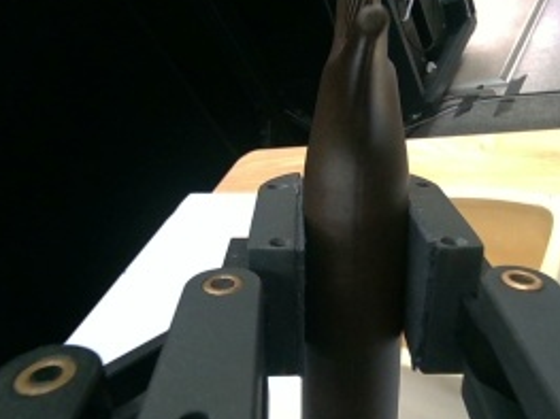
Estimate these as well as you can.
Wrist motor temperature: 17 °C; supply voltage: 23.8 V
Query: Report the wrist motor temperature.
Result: The wrist motor temperature is 17 °C.
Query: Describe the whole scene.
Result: A black two-jaw gripper is closed around a long, smooth, dark object. Behind it are a white surface, a light wood-coloured surface and a tan recessed area on the right. The left side of the background is very dark, while the upper right shows black equipment and a pale floor.
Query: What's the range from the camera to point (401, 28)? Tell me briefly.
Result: In camera coordinates, point (401, 28) has a depth of 138 cm.
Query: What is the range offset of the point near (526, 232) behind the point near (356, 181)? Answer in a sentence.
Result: Along the viewing axis, the point near (526, 232) lies beyond the point near (356, 181) by 10 cm.
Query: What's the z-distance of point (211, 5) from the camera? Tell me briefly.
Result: The camera sees point (211, 5) at a depth of 126 cm.
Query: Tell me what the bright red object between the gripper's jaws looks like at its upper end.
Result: The object between the jaws is dark brown, not bright red, and it narrows toward its upper end, where there is a small rounded knob.
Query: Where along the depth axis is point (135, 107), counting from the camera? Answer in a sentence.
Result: As far as I can tell, point (135, 107) is 123 cm from the camera.
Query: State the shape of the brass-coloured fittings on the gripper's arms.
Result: They are round rings with a hole in the middle.
